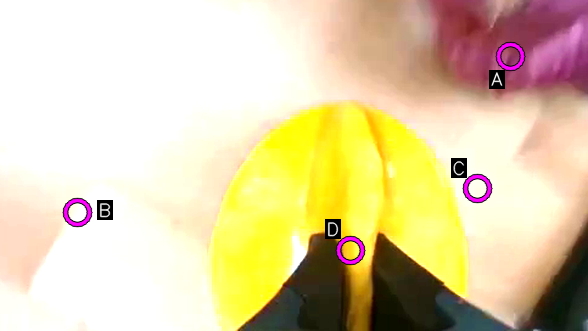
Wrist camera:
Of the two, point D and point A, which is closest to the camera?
Point D.
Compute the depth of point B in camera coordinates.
About 14.6 cm.
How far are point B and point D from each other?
About 10.8 cm.
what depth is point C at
About 16.8 cm.
